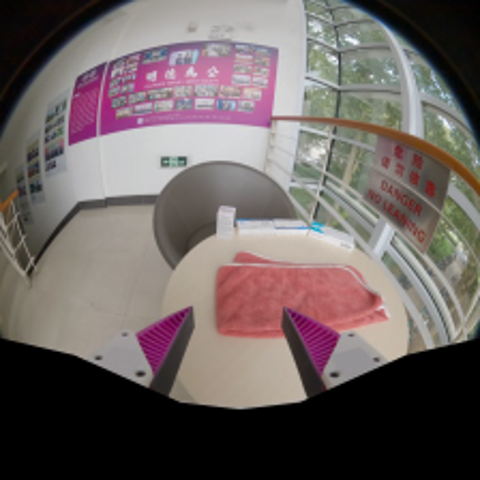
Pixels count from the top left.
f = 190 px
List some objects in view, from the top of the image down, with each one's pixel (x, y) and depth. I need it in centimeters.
- green exit sign: [166, 161], 203.2 cm
- gray chair: [185, 211], 100.2 cm
- small white box: [226, 217], 47.7 cm
- small white box: [245, 226], 53.7 cm
- small white box: [283, 226], 55.6 cm
- small white box: [335, 236], 53.1 cm
- red towel: [253, 292], 33.8 cm

